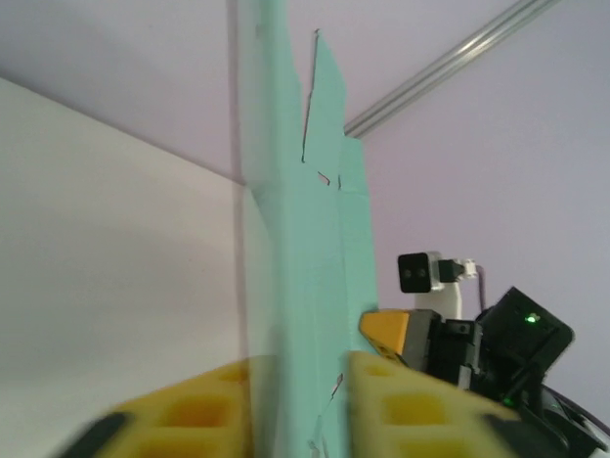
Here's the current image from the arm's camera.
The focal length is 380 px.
Is point (136,424) farther from the camera than point (433,193)? Answer yes or no.
=> No.
Between point (137,20) and point (419,96), what's closest to the camera?
=> point (137,20)
What's the extra depth of point (600,192) beyond point (406,364) in centimeters? Number only.
=> 41
From the viewpoint of this shot, is point (196,57) under 100 cm away? Answer yes or no.
=> Yes.
what's the real distance point (600,192) to point (137,20)
In centimeters, please. Number only.
=> 83
Say how far point (433,193) is from point (406,364). In centimeters, please. Number only.
=> 60
